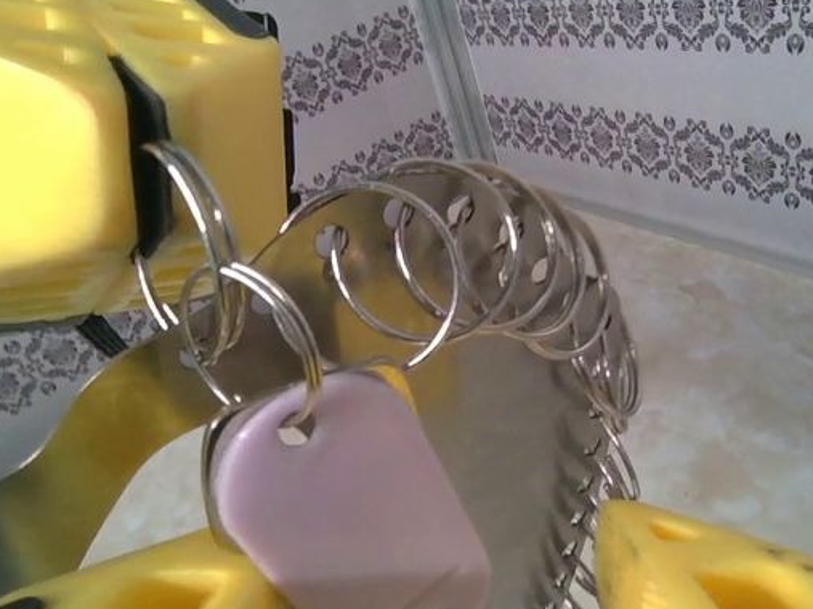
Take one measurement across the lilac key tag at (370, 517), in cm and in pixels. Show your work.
Actual span ~ 2.3 cm
Endpoints: (264, 572), (446, 478)
Apparent span = sqrt((446 - 264)**2 + (572 - 478)**2) = 205 px
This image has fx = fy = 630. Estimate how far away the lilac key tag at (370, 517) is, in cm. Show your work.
Depth = focal length * actual span / apparent span = 630 * 2.3 / 205 = 7.1 cm
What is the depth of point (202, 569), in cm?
7.1
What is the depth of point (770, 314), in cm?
49.4
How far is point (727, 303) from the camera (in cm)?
51.8
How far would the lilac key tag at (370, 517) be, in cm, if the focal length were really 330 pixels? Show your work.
Depth = focal length * actual span / apparent span = 330 * 2.3 / 205 = 3.7 cm
